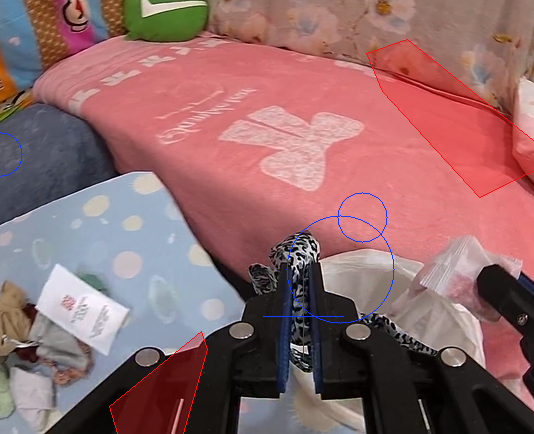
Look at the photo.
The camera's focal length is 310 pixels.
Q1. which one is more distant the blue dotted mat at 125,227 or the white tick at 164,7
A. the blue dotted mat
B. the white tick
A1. B

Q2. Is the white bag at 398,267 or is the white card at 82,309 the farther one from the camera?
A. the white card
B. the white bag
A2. B

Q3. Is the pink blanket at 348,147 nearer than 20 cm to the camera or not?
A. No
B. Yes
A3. A

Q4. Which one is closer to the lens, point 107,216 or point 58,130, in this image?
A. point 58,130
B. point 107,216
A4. B

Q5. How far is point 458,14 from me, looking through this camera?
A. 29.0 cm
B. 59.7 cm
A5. B

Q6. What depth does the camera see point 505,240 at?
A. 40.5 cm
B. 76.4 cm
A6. A

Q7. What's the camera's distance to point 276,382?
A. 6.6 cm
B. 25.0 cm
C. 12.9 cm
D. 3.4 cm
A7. A

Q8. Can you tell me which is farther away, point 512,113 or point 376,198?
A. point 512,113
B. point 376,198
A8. A

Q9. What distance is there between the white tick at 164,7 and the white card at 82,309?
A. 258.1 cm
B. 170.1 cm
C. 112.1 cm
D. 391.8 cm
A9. C

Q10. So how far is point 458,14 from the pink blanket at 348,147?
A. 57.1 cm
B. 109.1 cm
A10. A

